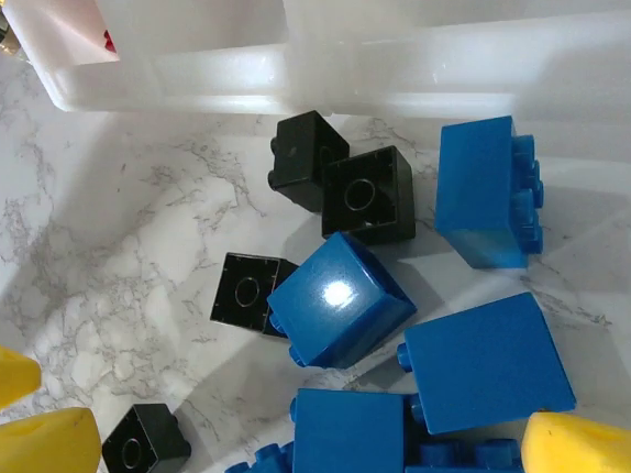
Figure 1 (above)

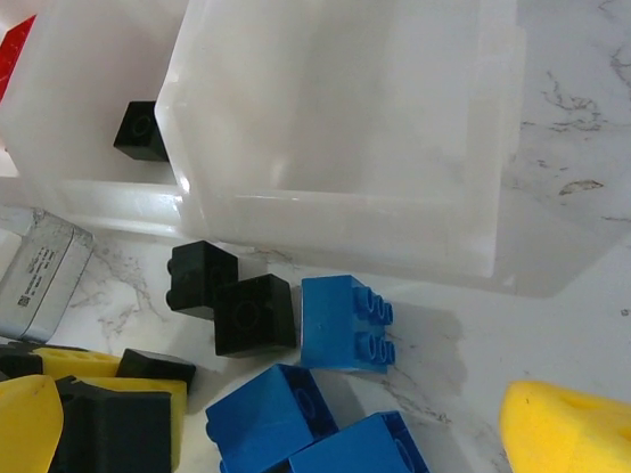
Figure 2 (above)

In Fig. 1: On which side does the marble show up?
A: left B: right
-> A
